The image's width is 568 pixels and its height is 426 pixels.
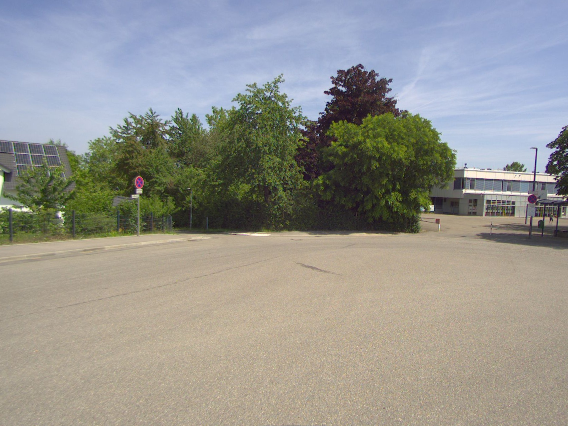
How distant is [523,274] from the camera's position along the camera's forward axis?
9153 mm

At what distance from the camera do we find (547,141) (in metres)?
23.7

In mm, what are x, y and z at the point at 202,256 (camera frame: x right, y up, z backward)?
(-2689, -1369, -11608)

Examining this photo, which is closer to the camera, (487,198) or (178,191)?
(178,191)

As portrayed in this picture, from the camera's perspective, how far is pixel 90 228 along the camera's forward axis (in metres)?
17.6

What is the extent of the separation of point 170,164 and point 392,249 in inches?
1559

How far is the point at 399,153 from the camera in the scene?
959 inches

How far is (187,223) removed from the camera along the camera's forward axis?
38.8 metres

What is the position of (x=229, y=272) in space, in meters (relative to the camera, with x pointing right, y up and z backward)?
(-1.31, -1.36, -8.42)

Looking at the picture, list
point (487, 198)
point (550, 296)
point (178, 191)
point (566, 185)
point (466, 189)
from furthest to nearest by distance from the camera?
point (466, 189) > point (487, 198) > point (178, 191) > point (566, 185) > point (550, 296)

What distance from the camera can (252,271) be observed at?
8799mm

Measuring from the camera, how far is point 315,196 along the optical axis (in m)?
27.6

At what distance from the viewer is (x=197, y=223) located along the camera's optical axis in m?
37.3

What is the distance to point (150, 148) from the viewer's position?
44.1m

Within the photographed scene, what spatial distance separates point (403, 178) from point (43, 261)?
78.8ft

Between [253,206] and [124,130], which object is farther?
[124,130]

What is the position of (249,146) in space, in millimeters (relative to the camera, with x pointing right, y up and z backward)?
(-2685, 4928, -27282)

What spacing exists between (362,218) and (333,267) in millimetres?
19579

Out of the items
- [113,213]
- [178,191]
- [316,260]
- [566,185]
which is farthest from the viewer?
[178,191]

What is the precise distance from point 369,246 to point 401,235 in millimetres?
8259

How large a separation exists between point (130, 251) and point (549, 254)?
1640cm

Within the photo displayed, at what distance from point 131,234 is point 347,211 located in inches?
651

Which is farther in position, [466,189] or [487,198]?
[466,189]
